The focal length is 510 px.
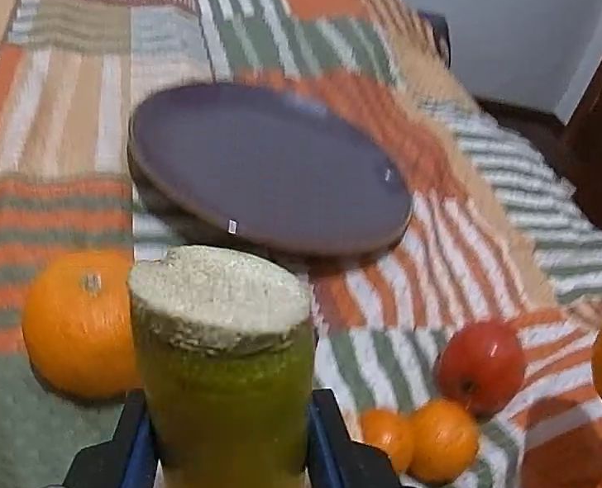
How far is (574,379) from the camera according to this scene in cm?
28.0

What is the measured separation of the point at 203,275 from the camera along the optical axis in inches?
3.79

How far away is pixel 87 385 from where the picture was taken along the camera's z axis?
0.603 ft

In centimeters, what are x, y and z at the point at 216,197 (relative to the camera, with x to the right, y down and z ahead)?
(-5.0, -2.8, 29.7)

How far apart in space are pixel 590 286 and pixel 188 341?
0.395m

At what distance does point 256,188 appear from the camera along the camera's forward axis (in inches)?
12.57

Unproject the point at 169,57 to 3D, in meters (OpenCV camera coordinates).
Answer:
(-0.116, -0.173, 0.433)

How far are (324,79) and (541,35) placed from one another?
1795 millimetres

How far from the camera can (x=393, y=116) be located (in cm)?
47.1

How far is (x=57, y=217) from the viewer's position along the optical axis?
0.255 metres

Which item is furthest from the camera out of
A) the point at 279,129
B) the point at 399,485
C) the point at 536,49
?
the point at 536,49

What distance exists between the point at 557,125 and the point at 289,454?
2.466 m

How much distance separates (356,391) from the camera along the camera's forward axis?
0.235 m

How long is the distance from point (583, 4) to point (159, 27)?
79.00 inches

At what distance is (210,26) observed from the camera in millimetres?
508

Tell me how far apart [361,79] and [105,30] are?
0.831 feet

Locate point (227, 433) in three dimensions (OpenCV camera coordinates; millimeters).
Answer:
(-13, 36, 90)

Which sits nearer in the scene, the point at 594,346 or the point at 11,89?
the point at 594,346

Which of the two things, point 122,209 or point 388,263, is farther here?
point 388,263

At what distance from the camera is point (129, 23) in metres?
0.457

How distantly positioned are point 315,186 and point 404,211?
0.203 ft

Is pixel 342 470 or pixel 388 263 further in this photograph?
pixel 388 263

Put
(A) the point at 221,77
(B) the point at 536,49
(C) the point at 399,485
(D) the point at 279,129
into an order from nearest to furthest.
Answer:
1. (C) the point at 399,485
2. (D) the point at 279,129
3. (A) the point at 221,77
4. (B) the point at 536,49
